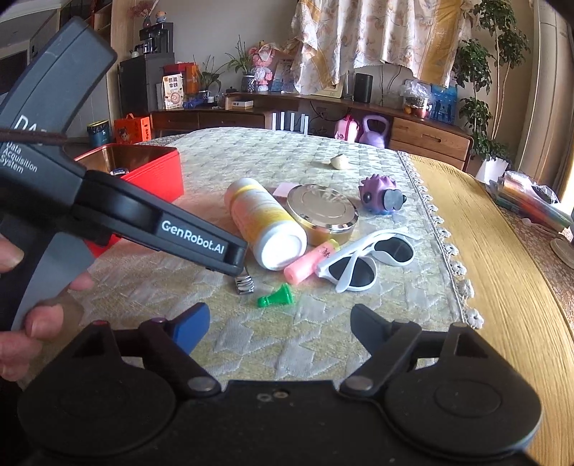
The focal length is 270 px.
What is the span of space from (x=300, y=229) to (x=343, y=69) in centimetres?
178.8

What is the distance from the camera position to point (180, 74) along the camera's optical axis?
6.264 feet

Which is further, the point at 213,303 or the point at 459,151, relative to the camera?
the point at 459,151

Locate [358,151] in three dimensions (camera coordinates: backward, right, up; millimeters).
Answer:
(-549, 171, 207)

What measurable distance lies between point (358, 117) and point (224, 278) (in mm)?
1700

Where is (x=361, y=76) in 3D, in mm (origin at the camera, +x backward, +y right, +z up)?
(-1515, 545, 1150)

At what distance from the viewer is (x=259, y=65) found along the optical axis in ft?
5.615

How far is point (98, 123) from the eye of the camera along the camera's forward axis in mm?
2163

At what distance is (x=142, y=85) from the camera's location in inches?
73.90

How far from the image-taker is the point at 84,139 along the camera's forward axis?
2550 mm

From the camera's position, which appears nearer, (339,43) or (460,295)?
(460,295)

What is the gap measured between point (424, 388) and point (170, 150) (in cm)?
36.1

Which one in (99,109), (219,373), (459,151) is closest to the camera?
(219,373)

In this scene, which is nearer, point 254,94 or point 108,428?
point 108,428

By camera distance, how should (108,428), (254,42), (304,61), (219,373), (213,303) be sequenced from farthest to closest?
1. (254,42)
2. (304,61)
3. (213,303)
4. (219,373)
5. (108,428)

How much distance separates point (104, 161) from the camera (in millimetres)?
368

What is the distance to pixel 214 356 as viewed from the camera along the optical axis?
16.0 cm

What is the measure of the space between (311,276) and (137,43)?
3156 millimetres

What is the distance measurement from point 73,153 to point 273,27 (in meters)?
2.528

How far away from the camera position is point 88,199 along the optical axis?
0.081 m

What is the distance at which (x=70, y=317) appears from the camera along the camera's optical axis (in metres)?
0.166

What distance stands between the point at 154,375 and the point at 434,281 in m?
0.245

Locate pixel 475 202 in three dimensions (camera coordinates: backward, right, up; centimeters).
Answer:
(-39.3, 35.7, 7.7)
